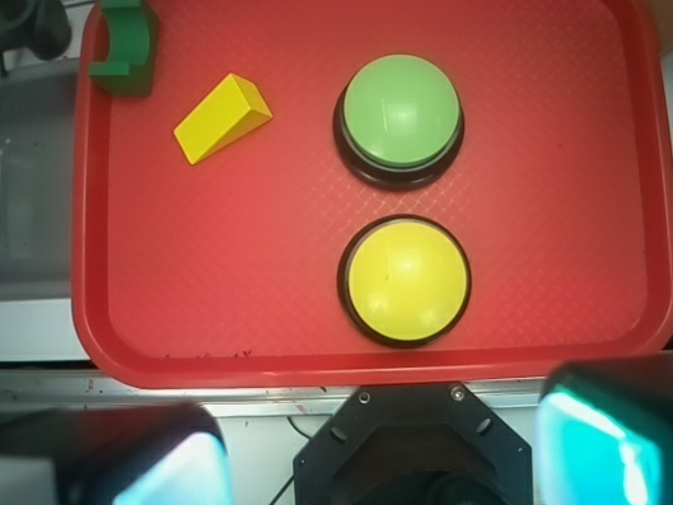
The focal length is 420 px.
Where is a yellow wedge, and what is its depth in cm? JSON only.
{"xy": [224, 118], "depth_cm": 27.8}
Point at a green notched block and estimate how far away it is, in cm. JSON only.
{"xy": [126, 47], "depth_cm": 28.3}
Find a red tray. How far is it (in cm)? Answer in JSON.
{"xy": [378, 349], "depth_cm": 28.6}
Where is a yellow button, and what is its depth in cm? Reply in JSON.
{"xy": [406, 281], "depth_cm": 25.1}
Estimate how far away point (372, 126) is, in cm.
25.2
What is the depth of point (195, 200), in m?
0.29
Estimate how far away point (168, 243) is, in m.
0.29
